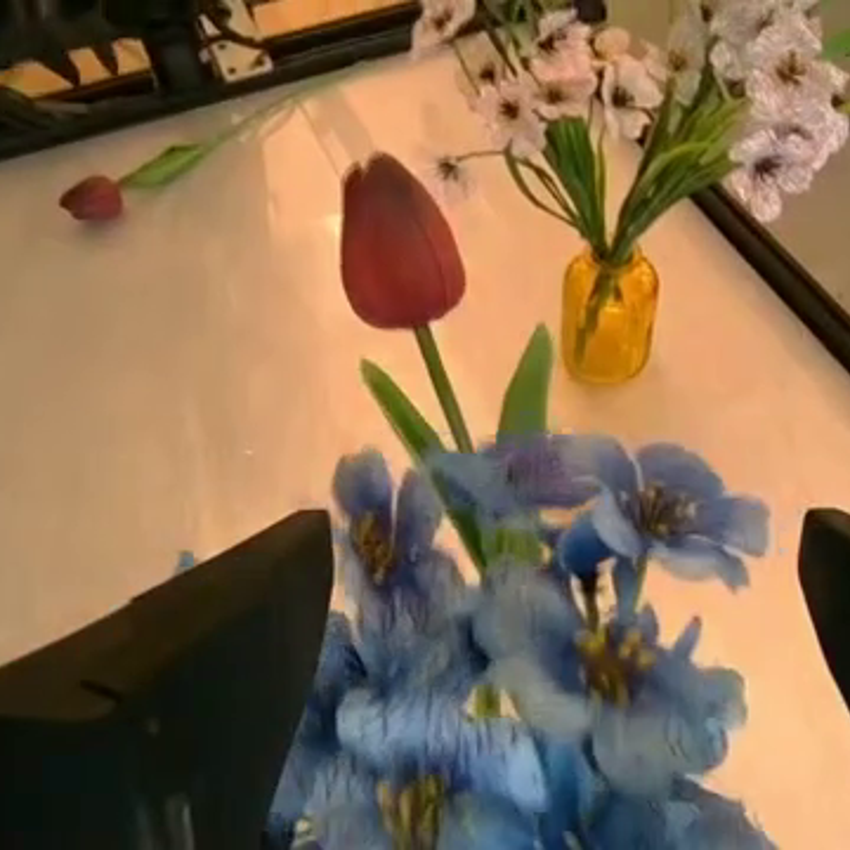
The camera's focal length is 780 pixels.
Input: If a scanner swept across the photo starting from its left edge, which would it reach first, the dark red tulip near <397, 251> or the yellow vase near <607, 350>? Format: JSON
Output: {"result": "the dark red tulip"}
Input: Pushing the dark red tulip near <397, 251> over toward the yellow vase near <607, 350>: right or left, camera view? Format: JSON
Output: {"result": "right"}
Input: Which of the dark red tulip near <397, 251> or the yellow vase near <607, 350> could the wrist camera touch with a shorter straight move? Format: JSON
Output: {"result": "the dark red tulip"}
Input: If a list named the dark red tulip near <397, 251> as the bulky one and the yellow vase near <607, 350> as the compact one, would the list contain an error? Format: JSON
Output: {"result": "yes"}
Input: If the camera focused exactly on the yellow vase near <607, 350>, would the dark red tulip near <397, 251> be blurred because it lies behind the focus or in front of the focus? Format: JSON
Output: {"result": "in front of the focus"}
